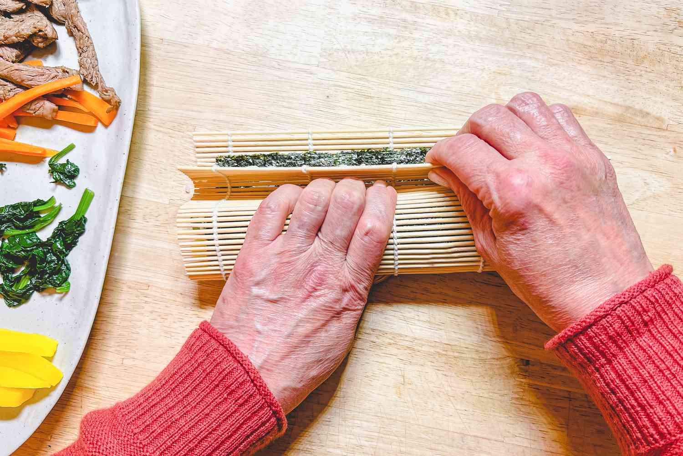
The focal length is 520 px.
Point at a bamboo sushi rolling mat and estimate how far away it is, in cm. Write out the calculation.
Pixel: (245, 190)
Edges: (196, 190), (464, 212)
Span in the image = √((464 − 196)² + (212 − 190)²) = 269 px
True span ≈ 19.1 cm
Depth = focal length × true span ÷ span in the image = 520 × 19.1 ÷ 269 = 36.9 cm
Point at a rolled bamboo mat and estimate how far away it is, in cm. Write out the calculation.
Pixel: (404, 251)
Edges: (177, 235), (470, 235)
Span in the image = 470 − 177 = 293 px
True span ≈ 20.7 cm
Depth = focal length × true span ÷ span in the image = 520 × 20.7 ÷ 293 = 36.7 cm
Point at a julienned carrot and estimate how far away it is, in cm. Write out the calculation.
Pixel: (66, 117)
Edges: (14, 112), (96, 120)
Span in the image = √((96 − 14)² + (120 − 112)²) = 82 px
True span ≈ 6.5 cm
Depth = focal length × true span ÷ span in the image = 520 × 6.5 ÷ 82 = 41.2 cm
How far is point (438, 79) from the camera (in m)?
0.411
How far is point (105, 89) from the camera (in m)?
0.400
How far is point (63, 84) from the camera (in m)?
0.397
